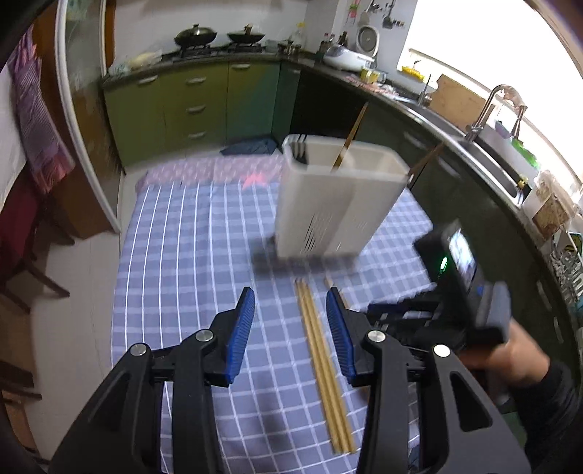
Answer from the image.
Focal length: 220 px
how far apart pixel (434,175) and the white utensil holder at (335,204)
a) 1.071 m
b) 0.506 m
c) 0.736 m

c) 0.736 m

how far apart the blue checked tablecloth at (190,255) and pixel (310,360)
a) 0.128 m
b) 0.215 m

b) 0.215 m

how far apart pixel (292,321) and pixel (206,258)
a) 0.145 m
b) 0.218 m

a) 0.145 m

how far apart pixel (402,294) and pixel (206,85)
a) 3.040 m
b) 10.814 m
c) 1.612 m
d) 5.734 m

c) 1.612 m

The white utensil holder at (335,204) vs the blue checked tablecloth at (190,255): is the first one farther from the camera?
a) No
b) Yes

a) No

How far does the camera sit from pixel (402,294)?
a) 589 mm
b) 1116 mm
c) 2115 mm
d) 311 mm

d) 311 mm

